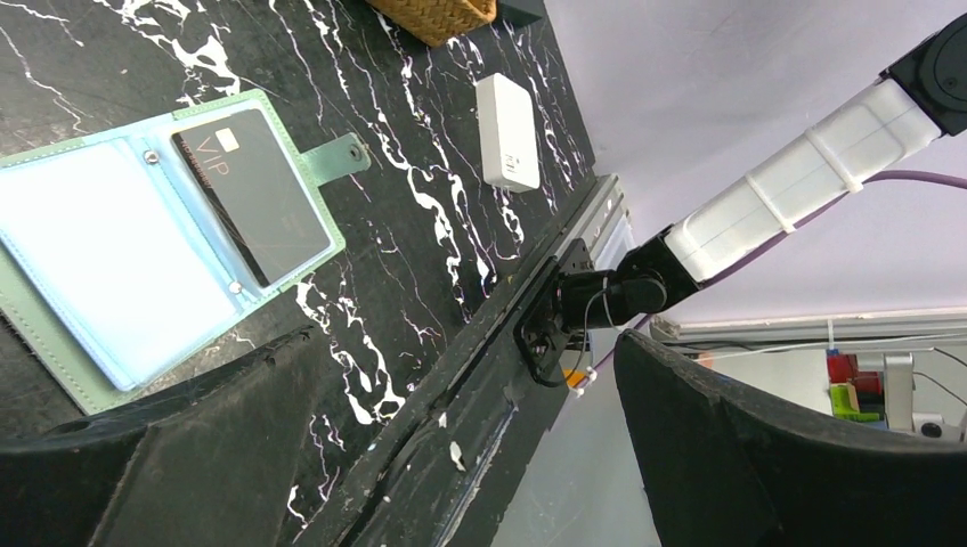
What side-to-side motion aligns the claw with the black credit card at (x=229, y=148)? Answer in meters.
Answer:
Left by 0.12 meters
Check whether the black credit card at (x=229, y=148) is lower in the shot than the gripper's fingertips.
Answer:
No
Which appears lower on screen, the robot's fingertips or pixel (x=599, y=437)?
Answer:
Pixel (x=599, y=437)
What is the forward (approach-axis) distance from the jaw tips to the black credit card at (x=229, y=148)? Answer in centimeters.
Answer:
13 centimeters
